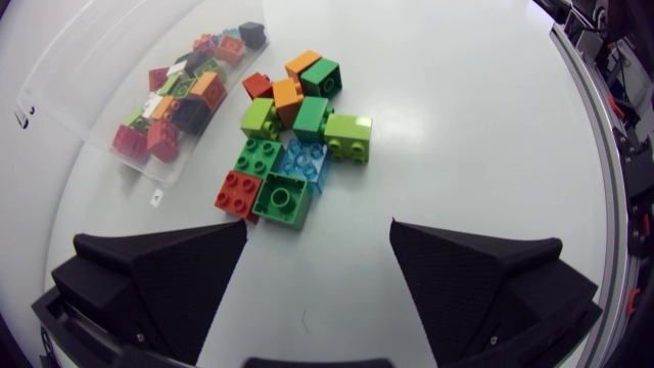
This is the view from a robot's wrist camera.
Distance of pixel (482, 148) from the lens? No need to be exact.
16cm
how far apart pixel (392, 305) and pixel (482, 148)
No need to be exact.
15cm
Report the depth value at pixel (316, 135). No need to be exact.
16cm
